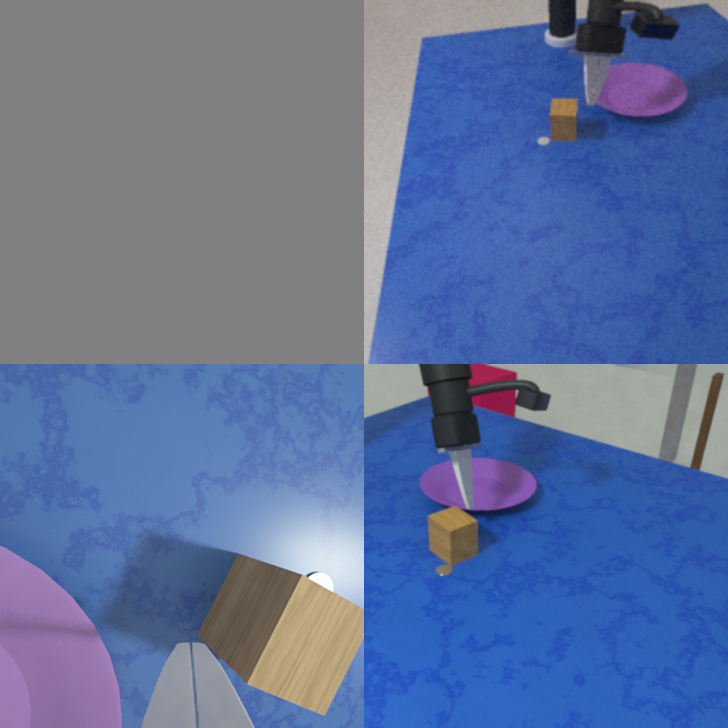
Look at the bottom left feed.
Is the block located at column 284, row 632 less than 0.22 m from the camera? Return a boolean.

True

Order the spot at pixel column 46, row 592 and the spot at pixel column 182, row 606 by distance to the camera: which is closest?

spot at pixel column 46, row 592

What's the camera's distance to the spot at pixel column 21, row 638 in metres?

0.173

Which is further into the scene, the spot at pixel column 278, row 604 or the spot at pixel column 187, row 475?

spot at pixel column 187, row 475

Quick check: how far is the spot at pixel column 278, row 604 from the block located at column 284, row 632 in metres?

0.012

How far is the spot at pixel column 285, row 608 from me, looking through this camera in metres?

0.160

